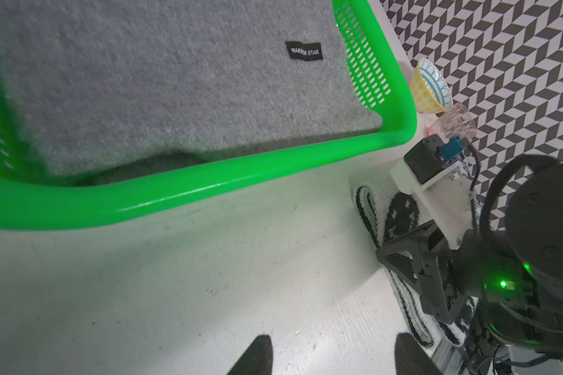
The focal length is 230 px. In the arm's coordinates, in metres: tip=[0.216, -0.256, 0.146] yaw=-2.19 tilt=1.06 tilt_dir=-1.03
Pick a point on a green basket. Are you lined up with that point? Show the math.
Green basket: at (40, 206)
Spot straight below the gripper: (221, 327)
Offset right in the picture ≈ -0.099 m
Offset up in the picture ≈ 0.039 m
Picture right, in the arm's axes = (cos(yaw), sin(yaw)) = (cos(-2.19), sin(-2.19)) = (-0.580, -0.814)
Picture up, in the arm's axes = (-sin(yaw), cos(yaw)) = (0.814, -0.580)
Move = offset right × picture right + offset up × picture up = -0.099 × (-0.580, -0.814) + 0.039 × (0.814, -0.580) = (0.089, 0.058) m
Target = tip + move = (0.216, -0.256) + (0.089, 0.058) = (0.305, -0.198) m
Distance to move = √(0.089² + 0.058²) = 0.106 m
Lined up (within 0.02 m)? 0.106 ≥ 0.02, so no
